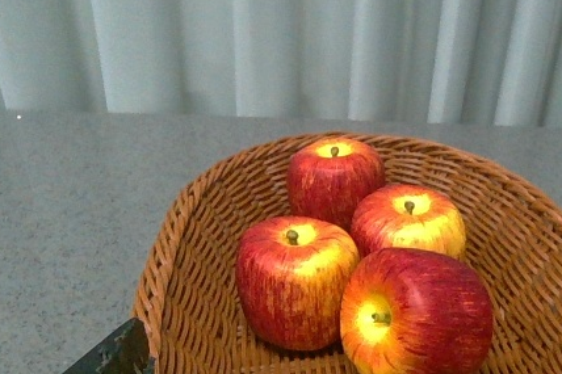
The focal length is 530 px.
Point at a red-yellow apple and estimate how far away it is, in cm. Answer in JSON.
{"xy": [414, 307], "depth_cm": 22.2}
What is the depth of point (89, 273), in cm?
36.7
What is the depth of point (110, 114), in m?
0.652
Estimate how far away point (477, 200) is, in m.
0.371
